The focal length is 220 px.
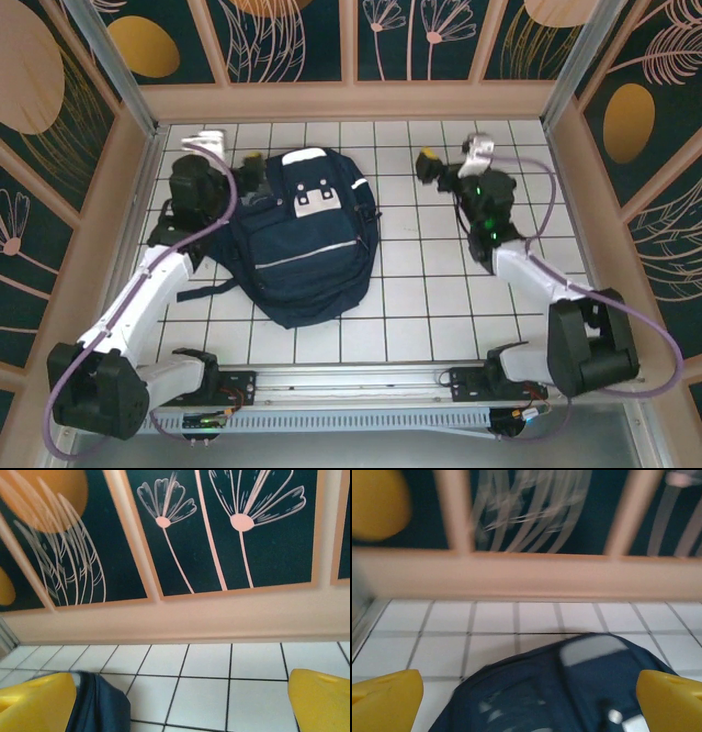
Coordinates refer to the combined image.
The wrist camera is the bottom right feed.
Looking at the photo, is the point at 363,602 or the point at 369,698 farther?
the point at 363,602

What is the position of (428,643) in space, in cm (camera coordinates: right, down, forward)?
(-19.2, 8.2, 42.5)

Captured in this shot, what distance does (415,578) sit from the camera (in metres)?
0.508

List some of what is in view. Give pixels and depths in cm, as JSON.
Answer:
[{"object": "backpack", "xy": [571, 693], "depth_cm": 28.2}]

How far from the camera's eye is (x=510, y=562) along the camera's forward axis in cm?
49.9

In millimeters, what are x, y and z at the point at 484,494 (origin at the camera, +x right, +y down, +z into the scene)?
(-77, -202, 401)

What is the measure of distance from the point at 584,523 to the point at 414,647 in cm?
42.3

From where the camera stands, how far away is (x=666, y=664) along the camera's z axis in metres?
0.427

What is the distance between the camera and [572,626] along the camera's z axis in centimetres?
48.4

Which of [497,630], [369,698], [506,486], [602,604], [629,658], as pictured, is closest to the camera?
[369,698]

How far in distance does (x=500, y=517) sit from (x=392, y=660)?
342 mm

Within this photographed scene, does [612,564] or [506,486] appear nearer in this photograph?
[506,486]

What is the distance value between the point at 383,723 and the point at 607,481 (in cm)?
46.6

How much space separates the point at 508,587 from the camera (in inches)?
21.30

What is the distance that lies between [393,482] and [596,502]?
0.376 metres

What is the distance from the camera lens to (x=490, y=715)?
26.6 cm

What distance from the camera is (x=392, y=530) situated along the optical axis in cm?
43.5

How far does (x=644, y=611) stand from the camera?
0.538 metres
